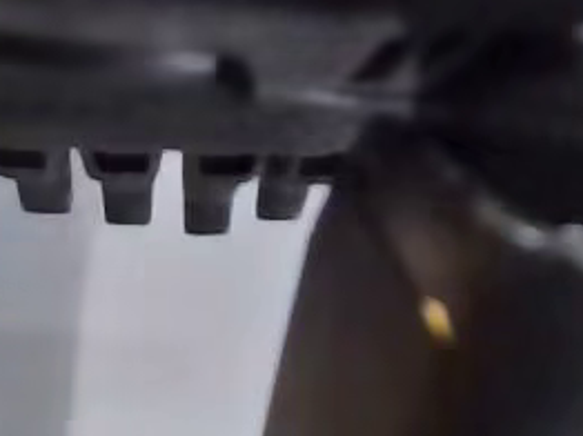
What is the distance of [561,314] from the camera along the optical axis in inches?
1.69

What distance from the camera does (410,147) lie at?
5.8 cm

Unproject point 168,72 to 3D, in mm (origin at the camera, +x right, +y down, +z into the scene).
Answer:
(-10, -12, 53)

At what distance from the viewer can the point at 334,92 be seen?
0.191ft

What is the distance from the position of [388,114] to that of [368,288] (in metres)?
0.016

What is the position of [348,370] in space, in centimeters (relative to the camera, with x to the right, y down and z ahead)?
(0.5, 1.3, 5.7)

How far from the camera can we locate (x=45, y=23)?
0.047 meters

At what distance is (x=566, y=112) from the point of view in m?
0.057

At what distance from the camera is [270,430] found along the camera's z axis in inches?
2.91

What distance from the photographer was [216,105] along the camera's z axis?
2.32 inches

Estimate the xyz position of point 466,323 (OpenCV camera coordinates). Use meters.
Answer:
(0.011, 0.007, 0.046)

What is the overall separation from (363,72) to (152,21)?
0.69 inches

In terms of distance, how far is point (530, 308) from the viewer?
44 mm

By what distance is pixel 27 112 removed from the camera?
61 millimetres
